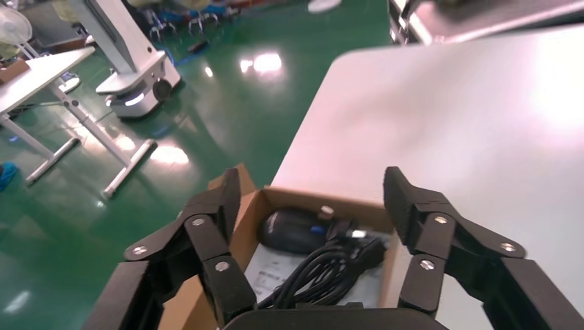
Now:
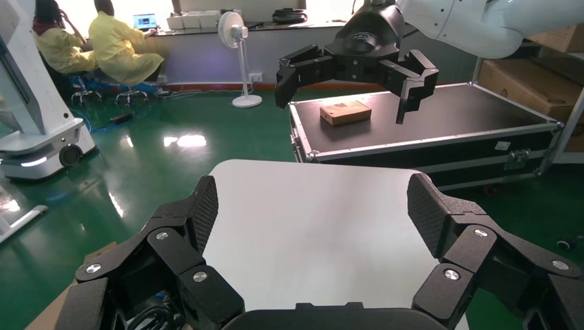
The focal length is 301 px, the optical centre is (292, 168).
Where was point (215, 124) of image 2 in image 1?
[290, 38]
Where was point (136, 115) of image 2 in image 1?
[211, 42]
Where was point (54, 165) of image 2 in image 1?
[150, 101]
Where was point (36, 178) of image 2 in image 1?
[139, 115]
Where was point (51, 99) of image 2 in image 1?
[133, 34]
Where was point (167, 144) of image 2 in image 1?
[244, 69]
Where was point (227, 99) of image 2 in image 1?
[300, 6]
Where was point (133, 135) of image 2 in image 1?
[212, 63]
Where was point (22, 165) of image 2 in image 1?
[126, 104]
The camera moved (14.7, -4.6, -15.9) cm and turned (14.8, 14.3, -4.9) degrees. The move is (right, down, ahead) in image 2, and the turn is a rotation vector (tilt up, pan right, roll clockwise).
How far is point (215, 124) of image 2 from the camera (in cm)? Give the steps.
In image 1: (290, 38)
Lens distortion: small
Without the rotation = (290, 38) rotated by (-14.8, -14.3, 4.9) degrees = (223, 118)
Parallax in x = 223 - 215 = 8 px, too small to triangulate
Depth by eye ≈ 299.5 cm
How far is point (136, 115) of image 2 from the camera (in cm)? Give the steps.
In image 1: (211, 42)
Lens distortion: small
Without the rotation = (211, 42) rotated by (-14.8, -14.3, 4.9) degrees = (141, 109)
Parallax in y = 109 - 115 = -6 px, too small to triangulate
Depth by eye ≈ 312.3 cm
